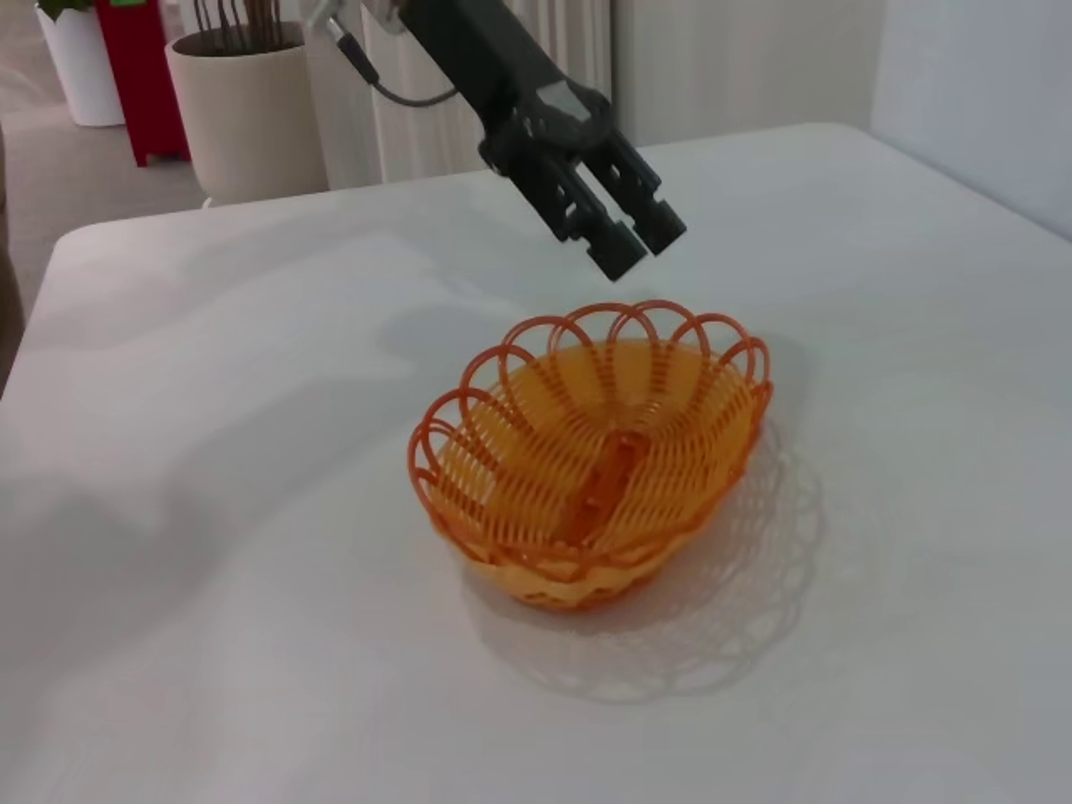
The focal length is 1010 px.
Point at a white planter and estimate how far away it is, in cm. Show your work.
Location: (252, 101)
Edge pixels: (183, 125), (310, 103)
Span in the image = √((310 - 183)² + (125 - 103)²) = 129 px
Real span ≈ 22.5 cm
Distance from the camera = focal length × real span / span in the image = 1010 × 22.5 / 129 = 176.2 cm
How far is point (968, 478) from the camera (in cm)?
39.3
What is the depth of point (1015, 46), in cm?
60.3
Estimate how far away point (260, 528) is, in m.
0.39
